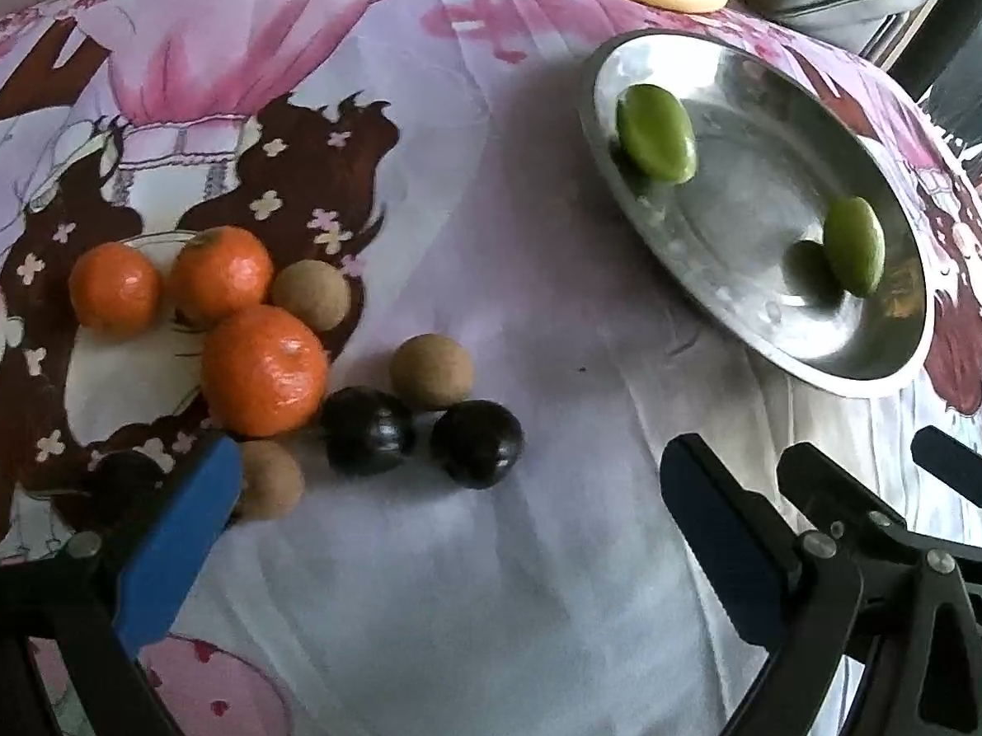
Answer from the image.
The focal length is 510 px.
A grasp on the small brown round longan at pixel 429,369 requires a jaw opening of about 28 mm.
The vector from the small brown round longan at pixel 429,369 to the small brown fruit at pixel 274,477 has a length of 60 mm.
